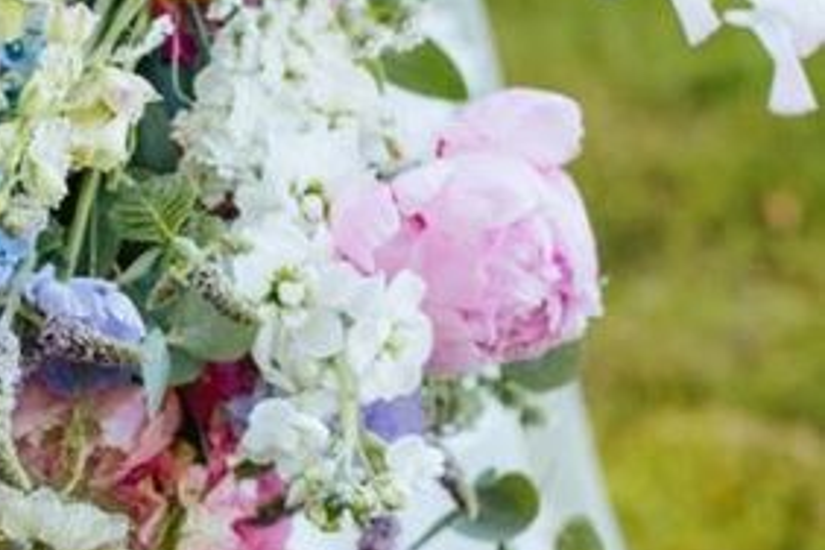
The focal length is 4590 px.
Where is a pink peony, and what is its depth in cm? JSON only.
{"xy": [498, 232], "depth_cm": 140.9}
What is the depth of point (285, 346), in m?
1.377
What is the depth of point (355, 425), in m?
1.367
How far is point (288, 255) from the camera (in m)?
1.378
